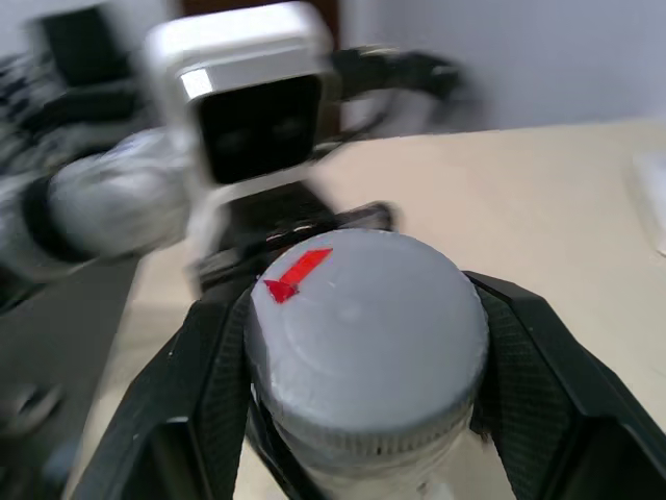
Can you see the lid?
Yes.

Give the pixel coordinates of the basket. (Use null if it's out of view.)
null

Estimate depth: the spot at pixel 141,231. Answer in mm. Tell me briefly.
About 225 mm from the camera.

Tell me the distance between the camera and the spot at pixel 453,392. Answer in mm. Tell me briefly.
About 68 mm from the camera.

